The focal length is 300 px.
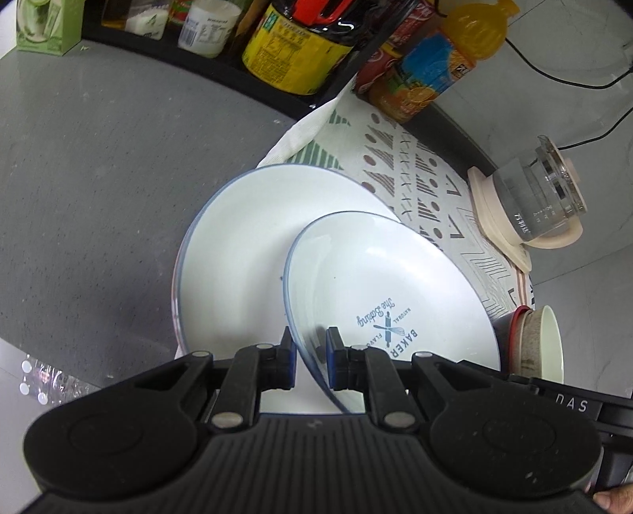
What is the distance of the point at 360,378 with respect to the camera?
105mm

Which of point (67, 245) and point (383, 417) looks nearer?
point (383, 417)

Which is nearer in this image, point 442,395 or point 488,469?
point 488,469

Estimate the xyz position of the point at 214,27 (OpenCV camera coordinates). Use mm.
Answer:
(-98, -233, 208)

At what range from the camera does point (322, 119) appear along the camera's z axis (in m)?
0.258

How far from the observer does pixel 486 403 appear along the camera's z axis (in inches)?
2.33

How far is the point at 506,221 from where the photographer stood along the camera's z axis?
41.6 centimetres

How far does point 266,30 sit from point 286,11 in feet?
0.093

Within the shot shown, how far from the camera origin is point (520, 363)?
0.215 meters

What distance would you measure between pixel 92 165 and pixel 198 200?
9.4cm

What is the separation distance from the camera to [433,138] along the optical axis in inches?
17.56

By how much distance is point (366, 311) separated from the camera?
194 millimetres

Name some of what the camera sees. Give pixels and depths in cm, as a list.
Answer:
- larger white blue-rimmed plate (245, 245): 17.7 cm
- pale green bowl (550, 339): 27.9 cm

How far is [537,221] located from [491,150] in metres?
0.199

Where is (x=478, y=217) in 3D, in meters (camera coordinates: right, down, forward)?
(0.273, -0.076, 0.428)

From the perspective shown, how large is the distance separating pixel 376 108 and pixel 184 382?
41.9 centimetres

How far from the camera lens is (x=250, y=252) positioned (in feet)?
0.586

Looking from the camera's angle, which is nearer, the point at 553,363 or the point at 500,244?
the point at 553,363
